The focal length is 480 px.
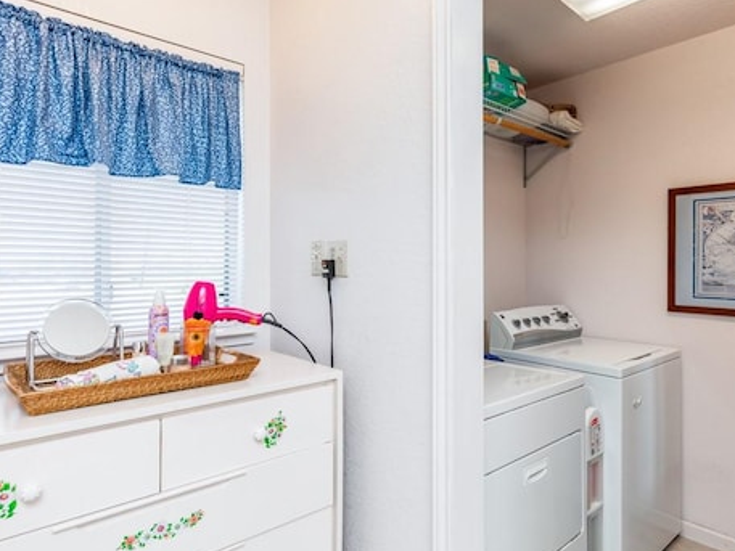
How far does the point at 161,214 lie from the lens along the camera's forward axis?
1.81 meters

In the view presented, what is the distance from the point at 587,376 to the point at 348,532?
1.15 meters

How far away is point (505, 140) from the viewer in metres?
2.87

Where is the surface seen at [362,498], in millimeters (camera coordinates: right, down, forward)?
(-11, 719, 1534)

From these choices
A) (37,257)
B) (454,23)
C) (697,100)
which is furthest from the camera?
(697,100)

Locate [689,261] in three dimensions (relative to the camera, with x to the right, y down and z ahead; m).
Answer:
(1.60, -0.07, 2.30)

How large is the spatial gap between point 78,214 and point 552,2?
200cm

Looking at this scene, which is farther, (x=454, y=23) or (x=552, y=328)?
(x=552, y=328)

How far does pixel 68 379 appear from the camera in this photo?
1.17 meters

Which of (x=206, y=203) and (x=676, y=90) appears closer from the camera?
(x=206, y=203)

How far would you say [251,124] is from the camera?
199cm

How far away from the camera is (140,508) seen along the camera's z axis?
3.64 ft

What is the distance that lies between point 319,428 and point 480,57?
3.76 ft

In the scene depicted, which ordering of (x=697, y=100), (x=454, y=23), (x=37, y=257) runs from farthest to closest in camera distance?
1. (x=697, y=100)
2. (x=37, y=257)
3. (x=454, y=23)

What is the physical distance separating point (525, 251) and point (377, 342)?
1.83 m

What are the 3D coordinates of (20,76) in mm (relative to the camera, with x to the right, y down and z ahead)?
(-1016, -584, 1506)

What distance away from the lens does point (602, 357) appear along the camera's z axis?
2.08m

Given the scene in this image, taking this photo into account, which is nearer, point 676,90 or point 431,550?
point 431,550

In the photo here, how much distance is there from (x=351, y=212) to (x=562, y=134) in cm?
171

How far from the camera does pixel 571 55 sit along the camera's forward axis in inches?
98.4

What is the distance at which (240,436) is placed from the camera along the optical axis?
4.11 feet

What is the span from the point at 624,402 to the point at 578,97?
70.3 inches

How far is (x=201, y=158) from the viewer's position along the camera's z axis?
6.00 ft
